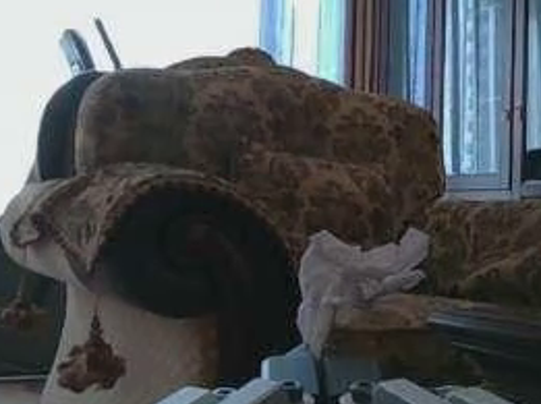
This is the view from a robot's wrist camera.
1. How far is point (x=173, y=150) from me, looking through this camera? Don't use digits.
Six feet
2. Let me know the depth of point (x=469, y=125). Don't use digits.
Twelve feet
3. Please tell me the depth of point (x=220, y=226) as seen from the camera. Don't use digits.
Four feet
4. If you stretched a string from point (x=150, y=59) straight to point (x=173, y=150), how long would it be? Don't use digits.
Seven feet
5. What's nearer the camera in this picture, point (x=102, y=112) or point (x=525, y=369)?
Point (x=525, y=369)
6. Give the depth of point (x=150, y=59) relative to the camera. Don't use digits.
Twelve feet
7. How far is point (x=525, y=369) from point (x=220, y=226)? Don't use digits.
Two feet
